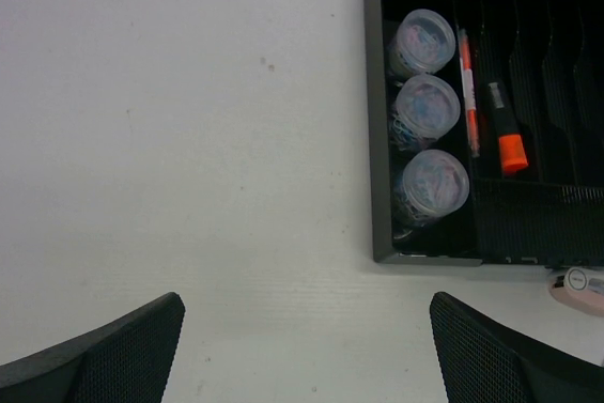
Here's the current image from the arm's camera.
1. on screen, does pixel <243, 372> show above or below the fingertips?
In the picture, pixel <243, 372> is below the fingertips.
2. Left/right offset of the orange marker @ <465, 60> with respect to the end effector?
Measured sideways from the fingers, the position of the orange marker @ <465, 60> is 165 mm to the right.
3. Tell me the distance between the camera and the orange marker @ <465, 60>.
From where the picture was taken, the orange marker @ <465, 60> is about 453 mm away.
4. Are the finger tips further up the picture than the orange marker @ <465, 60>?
No.
